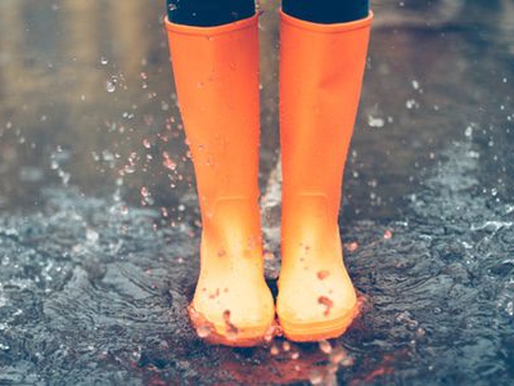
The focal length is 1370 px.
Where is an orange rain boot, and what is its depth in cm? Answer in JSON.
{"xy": [315, 170], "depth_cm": 155.6}
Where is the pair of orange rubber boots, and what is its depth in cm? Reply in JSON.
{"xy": [235, 175], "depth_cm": 156.2}
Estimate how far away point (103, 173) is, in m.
2.05
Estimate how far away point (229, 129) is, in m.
1.53
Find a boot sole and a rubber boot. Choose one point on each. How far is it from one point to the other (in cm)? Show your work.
Boot sole: at (237, 339), depth ~ 154.8 cm
Rubber boot: at (225, 178), depth ~ 156.1 cm
Offset across the image ~ 18.2 cm
Depth offset = 156.1 - 154.8 = 1.3 cm
Straight-line distance = sqrt(offset across the image**2 + depth offset**2) = sqrt(18.2**2 + 1.3**2) = 18.2 cm
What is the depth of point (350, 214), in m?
1.88
